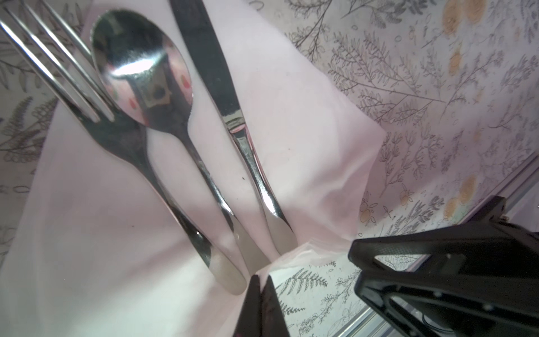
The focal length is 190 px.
Q1. Does hugging the left side of the frame give more or less clearance from the fork at <120, 139> than hugging the right side?
A1. Less

Q2. If one person said the table knife at <207, 58> is left of the fork at <120, 139> and another said the fork at <120, 139> is left of the table knife at <207, 58>, which claim would be right, the second claim or the first claim?
A2. The second claim

Q3. Cropping away the lower part of the picture bit by bit, which of the fork at <120, 139> or the table knife at <207, 58> is the last to remain?
A3. The table knife

